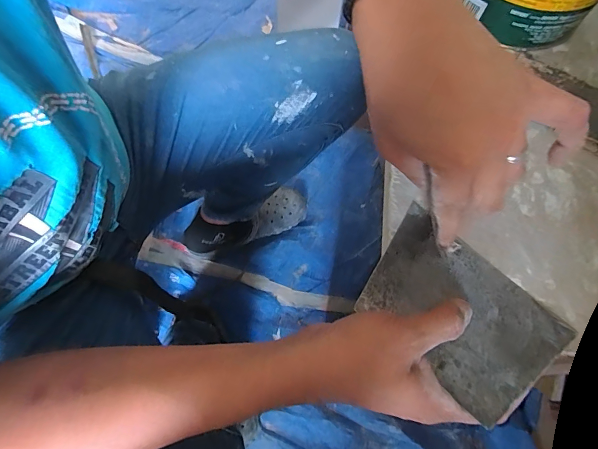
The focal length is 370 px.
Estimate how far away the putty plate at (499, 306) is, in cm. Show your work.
Endpoints: (383, 253), (534, 383)
Real size ≈ 14.2 cm
Size in the image = sqrt((534 - 383)^2 + (383 - 253)^2) = 199 px
Distance from the camera = focal length * real size / size in the image = 370 * 14.2 / 199 = 26.4 cm
